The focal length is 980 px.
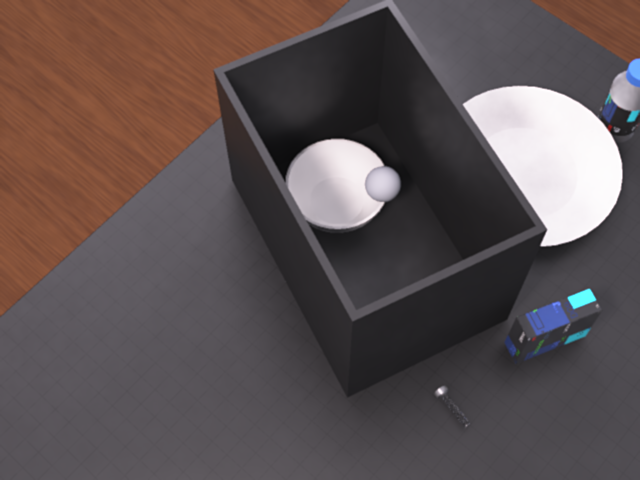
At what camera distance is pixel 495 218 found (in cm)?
97.3

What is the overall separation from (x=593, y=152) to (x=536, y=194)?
0.291 ft

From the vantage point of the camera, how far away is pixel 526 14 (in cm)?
127.6

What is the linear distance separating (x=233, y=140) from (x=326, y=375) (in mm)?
272

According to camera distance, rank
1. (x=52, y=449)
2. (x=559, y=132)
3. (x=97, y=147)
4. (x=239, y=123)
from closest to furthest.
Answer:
(x=239, y=123) < (x=52, y=449) < (x=559, y=132) < (x=97, y=147)

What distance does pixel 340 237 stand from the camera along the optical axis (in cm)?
112.9

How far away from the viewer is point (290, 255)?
1005 millimetres

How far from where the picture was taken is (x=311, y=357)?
1067 millimetres

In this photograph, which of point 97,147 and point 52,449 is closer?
point 52,449

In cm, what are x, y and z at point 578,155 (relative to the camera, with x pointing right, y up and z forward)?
(31.0, 10.1, 117.3)

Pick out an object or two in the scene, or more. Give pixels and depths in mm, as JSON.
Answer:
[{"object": "ball", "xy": [382, 184], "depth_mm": 1067}, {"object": "bolt", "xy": [451, 404], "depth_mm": 1032}]

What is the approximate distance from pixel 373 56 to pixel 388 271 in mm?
241

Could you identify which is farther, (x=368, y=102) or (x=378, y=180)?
(x=368, y=102)

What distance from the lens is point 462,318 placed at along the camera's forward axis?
1.000m

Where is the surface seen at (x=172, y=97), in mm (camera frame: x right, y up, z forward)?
(-333, 322, 2208)

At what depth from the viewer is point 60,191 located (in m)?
2.101

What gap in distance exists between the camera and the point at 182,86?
7.288ft

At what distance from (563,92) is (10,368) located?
2.412ft
